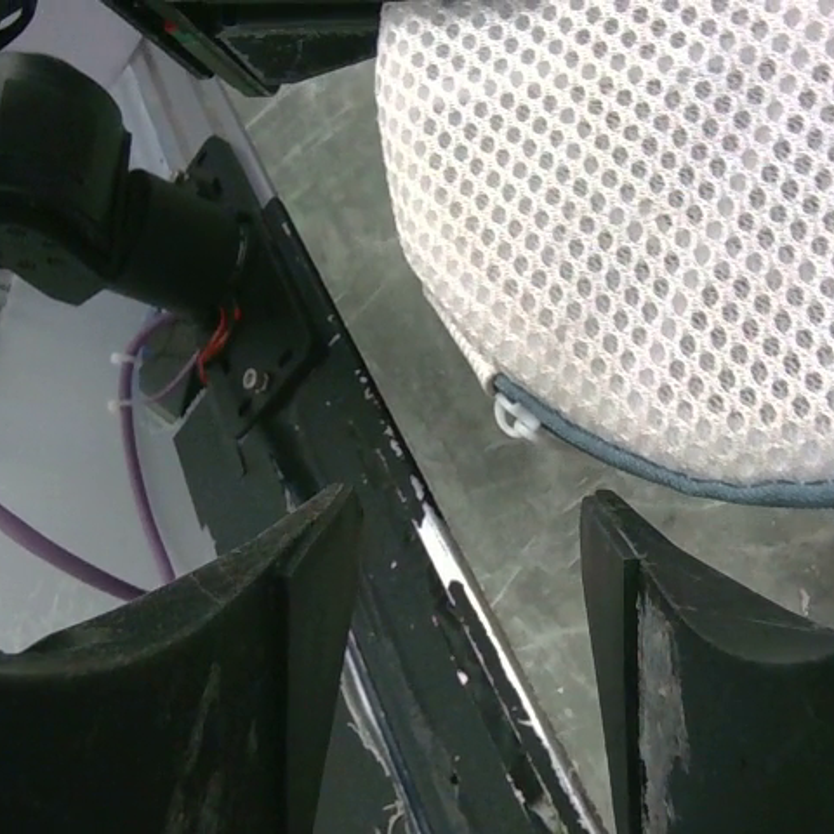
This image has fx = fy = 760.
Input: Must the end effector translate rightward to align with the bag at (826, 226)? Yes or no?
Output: yes
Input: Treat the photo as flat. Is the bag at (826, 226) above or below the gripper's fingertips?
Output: above
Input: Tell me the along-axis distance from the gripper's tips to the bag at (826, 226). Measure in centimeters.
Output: 0.6
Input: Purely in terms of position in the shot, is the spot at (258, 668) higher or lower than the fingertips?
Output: lower
